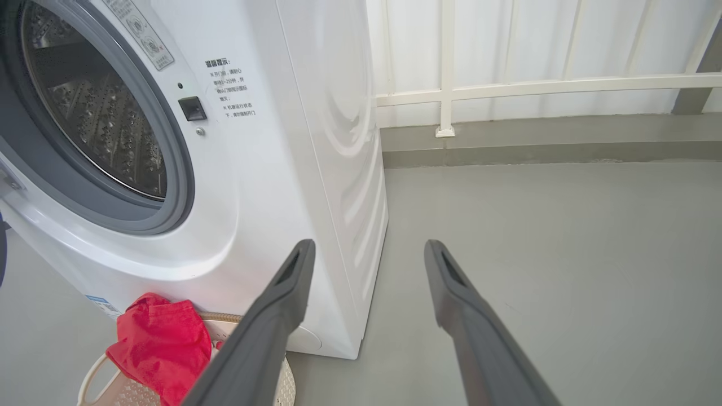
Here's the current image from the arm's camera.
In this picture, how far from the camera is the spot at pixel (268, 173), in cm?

I'd estimate 27.2 cm.

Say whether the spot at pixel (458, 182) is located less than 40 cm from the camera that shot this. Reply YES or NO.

NO

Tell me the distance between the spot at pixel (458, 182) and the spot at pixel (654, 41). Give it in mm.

Roughly 774 mm in a straight line.

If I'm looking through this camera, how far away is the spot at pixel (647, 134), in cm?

89.7 cm or so.

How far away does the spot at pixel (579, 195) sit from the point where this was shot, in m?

Looks like 0.803 m.

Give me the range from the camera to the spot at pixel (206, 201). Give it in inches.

Roughly 13.4 in.

